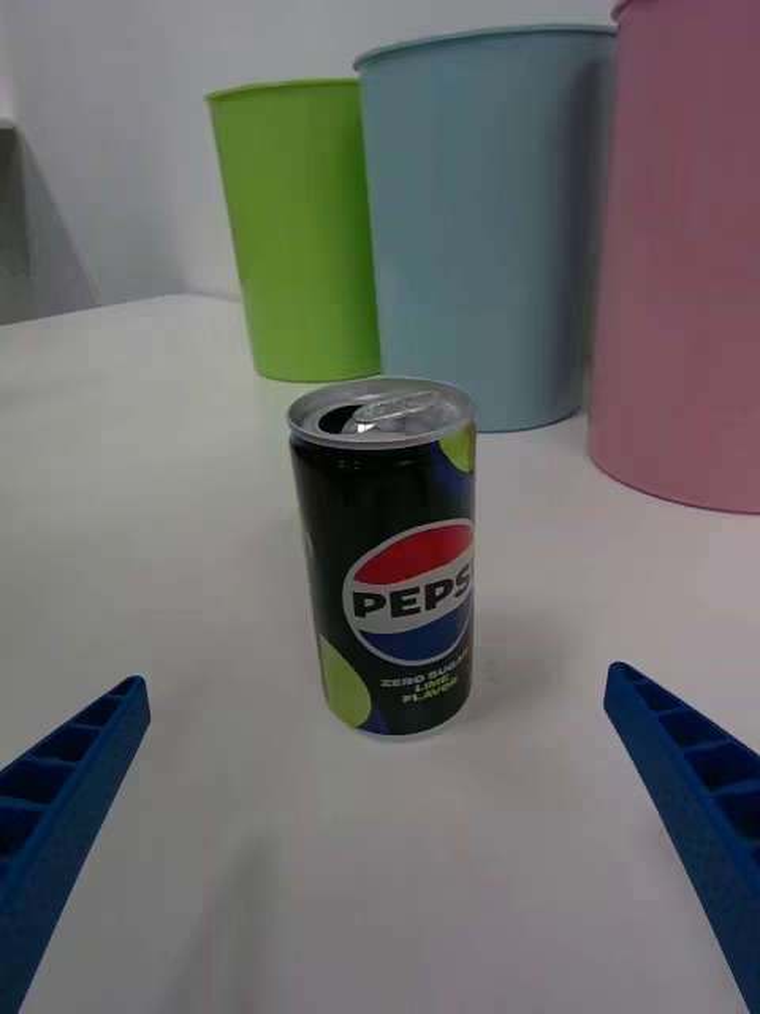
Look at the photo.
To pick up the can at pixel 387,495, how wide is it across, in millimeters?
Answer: approx. 47 millimeters
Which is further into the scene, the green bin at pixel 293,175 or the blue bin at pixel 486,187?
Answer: the green bin
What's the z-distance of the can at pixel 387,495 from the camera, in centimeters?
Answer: approx. 15.6 centimeters
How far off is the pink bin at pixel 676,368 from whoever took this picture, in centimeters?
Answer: approx. 29.3 centimeters
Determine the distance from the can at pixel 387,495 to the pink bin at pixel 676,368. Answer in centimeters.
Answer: approx. 20.7 centimeters
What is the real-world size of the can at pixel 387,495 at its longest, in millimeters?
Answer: approx. 111 millimeters
